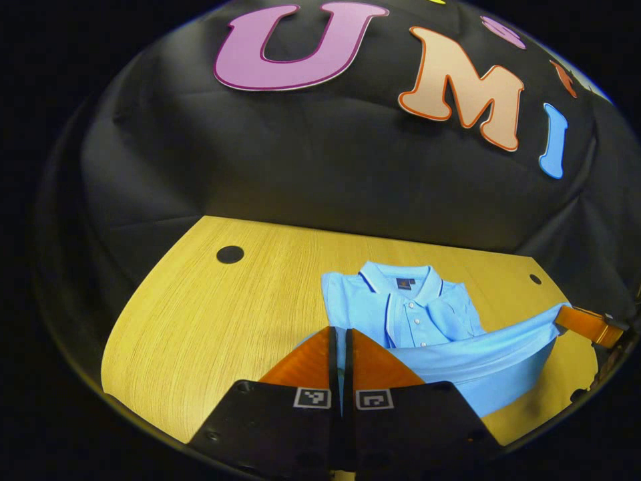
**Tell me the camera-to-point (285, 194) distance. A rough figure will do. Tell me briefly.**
That's 16 inches.

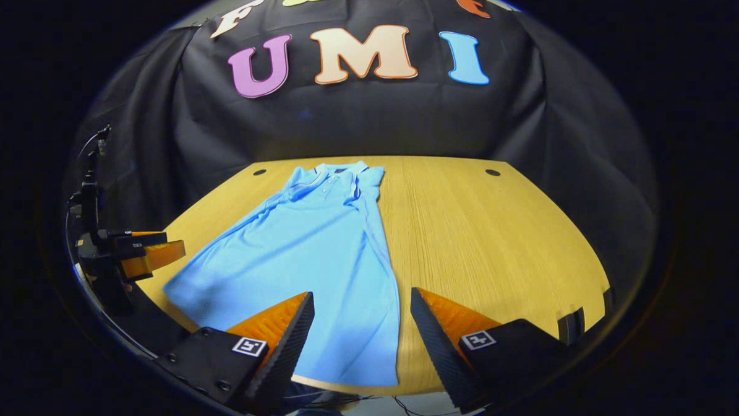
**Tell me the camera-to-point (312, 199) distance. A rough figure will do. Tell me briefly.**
That's 18 inches.

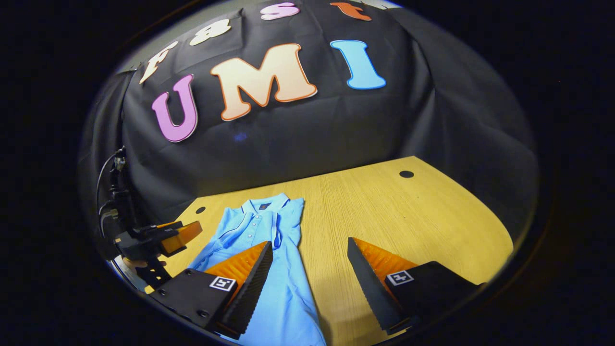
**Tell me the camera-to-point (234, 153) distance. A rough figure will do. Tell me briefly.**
That's 21 inches.

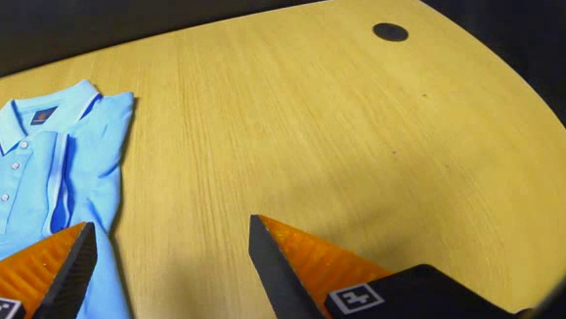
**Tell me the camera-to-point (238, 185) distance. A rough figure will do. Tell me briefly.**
That's 10 inches.

